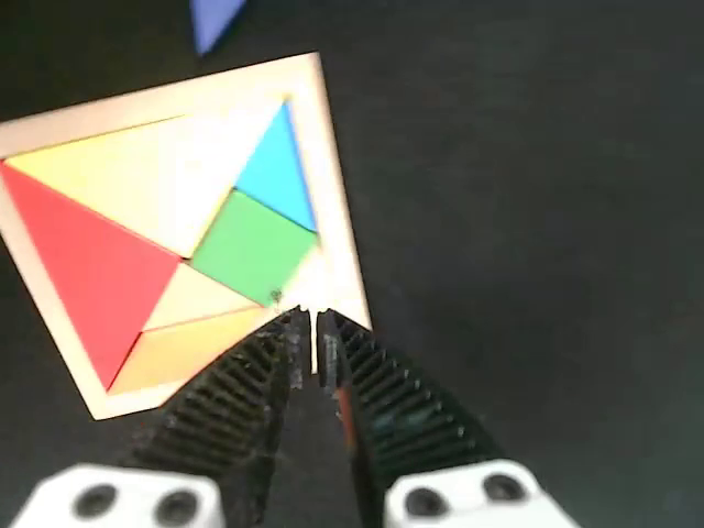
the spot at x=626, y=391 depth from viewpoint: 25.2 centimetres
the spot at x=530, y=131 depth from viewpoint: 19.9 centimetres
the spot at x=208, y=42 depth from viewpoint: 17.3 centimetres
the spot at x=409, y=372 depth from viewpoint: 10.6 centimetres
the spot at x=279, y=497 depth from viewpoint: 25.0 centimetres
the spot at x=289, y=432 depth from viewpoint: 23.7 centimetres
